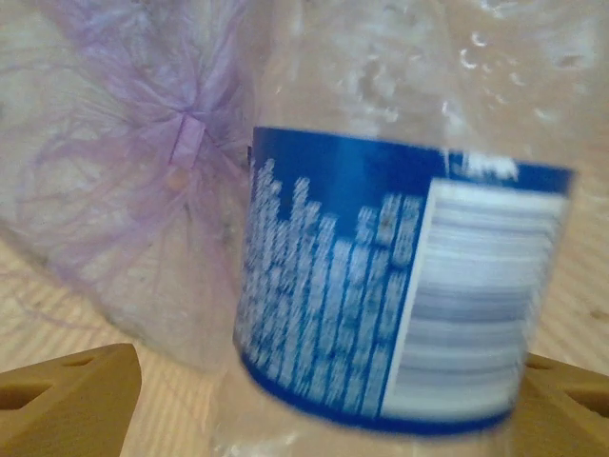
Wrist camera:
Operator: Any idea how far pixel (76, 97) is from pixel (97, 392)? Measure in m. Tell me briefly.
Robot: 0.105 m
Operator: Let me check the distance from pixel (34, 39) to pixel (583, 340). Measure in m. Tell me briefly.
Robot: It comes to 0.296 m.
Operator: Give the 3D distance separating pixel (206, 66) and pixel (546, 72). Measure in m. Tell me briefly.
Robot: About 0.137 m, straight-line.
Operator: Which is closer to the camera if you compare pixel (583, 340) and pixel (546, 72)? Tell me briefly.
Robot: Pixel (546, 72) is closer to the camera.
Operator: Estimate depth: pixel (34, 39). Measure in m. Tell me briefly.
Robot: 0.124 m, roughly.
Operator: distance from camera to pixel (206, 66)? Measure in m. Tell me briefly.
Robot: About 0.132 m.
